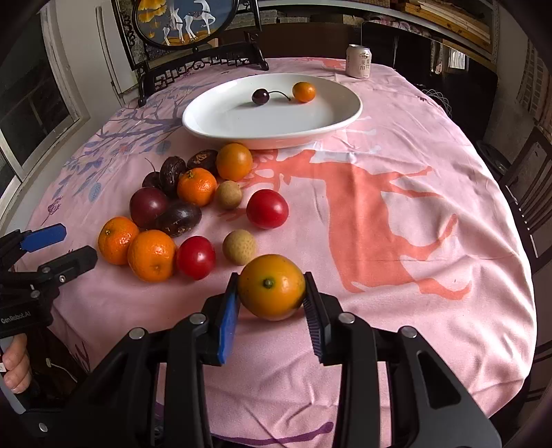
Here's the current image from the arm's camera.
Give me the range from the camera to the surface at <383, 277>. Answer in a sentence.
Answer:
The camera is 0.137m from the surface at <383, 277>.
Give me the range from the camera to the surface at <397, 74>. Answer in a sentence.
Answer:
The camera is 0.446m from the surface at <397, 74>.
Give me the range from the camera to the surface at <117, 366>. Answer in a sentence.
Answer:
The camera is 0.045m from the surface at <117, 366>.
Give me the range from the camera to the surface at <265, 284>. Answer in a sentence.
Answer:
The camera is 0.094m from the surface at <265, 284>.
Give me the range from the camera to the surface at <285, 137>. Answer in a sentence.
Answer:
The camera is 0.189m from the surface at <285, 137>.
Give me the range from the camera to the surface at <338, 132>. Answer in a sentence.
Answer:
The camera is 0.246m from the surface at <338, 132>.
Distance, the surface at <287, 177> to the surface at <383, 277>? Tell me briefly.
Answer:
0.128m or so.
